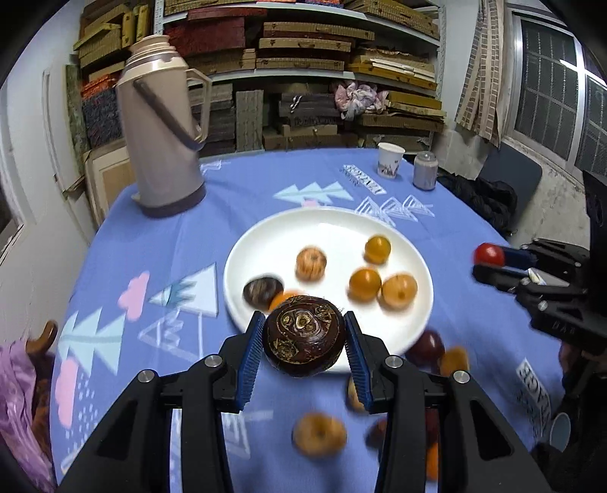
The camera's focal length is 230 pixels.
Give the depth of the counter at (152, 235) relative to the camera. Give it in centimetres.
37.2
Not the pixel distance, the real one: how far is the small jar at (425, 170) from the beige thermos at (161, 129), in centimetres?
58.0
width of the pale ribbed fruit, in centimetres?
3.7
the depth at the small jar, in centimetres?
49.4
How far into the scene is the paper cup, counting from the camera, in centimetres?
53.1
How far does the white plate lie from the point of view of this shot, in centimetres?
36.6
